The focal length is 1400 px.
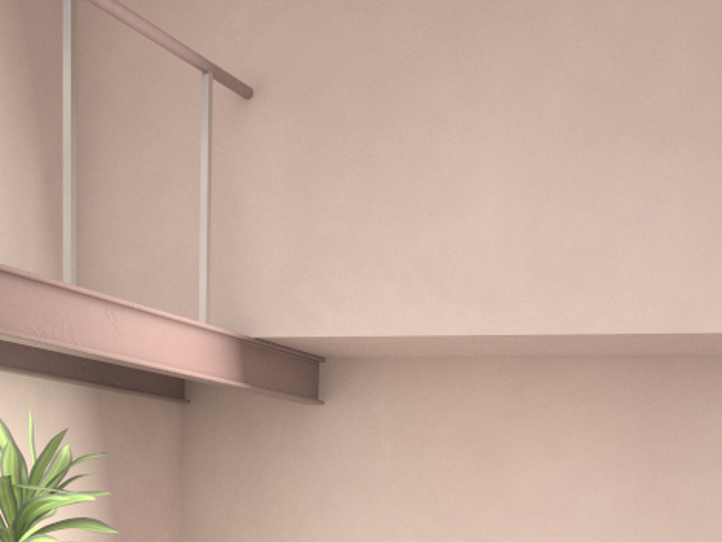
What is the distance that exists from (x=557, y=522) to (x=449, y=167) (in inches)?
59.8

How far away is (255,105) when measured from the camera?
19.9ft

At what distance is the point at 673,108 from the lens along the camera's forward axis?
17.7 ft

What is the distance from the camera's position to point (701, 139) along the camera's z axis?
5.32 metres

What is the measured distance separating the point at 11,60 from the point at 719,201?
2.78m

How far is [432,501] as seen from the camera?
6.20 meters

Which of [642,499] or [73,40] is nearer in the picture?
[73,40]

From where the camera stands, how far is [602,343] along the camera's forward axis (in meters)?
5.59

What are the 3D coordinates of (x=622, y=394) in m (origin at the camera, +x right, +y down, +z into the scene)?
(1.10, 0.49, 5.95)

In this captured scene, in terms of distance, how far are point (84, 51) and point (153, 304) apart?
1.08 metres

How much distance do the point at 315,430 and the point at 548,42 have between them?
1.97m

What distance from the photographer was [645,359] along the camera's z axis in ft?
19.5

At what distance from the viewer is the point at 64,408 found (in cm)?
594

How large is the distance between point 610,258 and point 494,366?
1.00 meters

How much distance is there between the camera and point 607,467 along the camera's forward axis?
5920 millimetres

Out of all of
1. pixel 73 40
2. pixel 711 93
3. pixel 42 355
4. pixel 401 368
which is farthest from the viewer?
pixel 401 368

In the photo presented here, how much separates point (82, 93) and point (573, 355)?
231cm

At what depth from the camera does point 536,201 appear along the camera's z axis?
553 centimetres

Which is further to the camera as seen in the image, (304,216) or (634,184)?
(304,216)

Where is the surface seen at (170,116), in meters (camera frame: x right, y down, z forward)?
(-0.76, -0.58, 6.22)

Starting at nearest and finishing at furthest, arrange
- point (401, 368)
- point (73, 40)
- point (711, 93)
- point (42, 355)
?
point (73, 40) → point (711, 93) → point (42, 355) → point (401, 368)

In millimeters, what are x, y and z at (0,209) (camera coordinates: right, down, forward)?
(-1386, -205, 5858)

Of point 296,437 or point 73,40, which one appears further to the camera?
point 296,437
